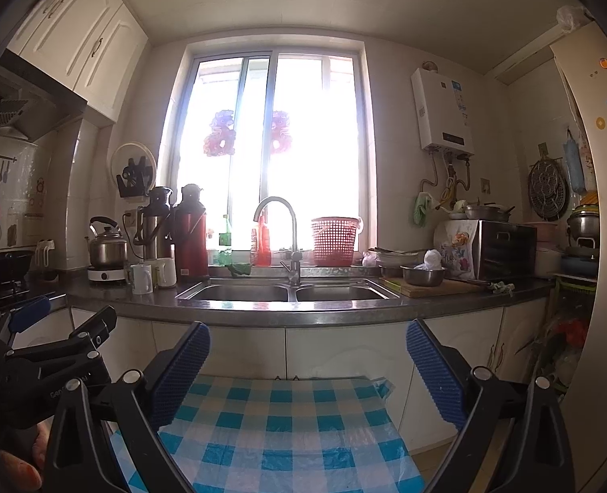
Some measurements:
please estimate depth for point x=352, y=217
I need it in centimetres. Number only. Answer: 108.5
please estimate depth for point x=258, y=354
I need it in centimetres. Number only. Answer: 63.2
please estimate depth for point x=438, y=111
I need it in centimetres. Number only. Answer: 106.4
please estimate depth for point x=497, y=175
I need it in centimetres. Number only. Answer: 121.3
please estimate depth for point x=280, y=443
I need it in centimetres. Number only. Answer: 36.8
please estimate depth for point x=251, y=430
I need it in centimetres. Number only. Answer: 40.3
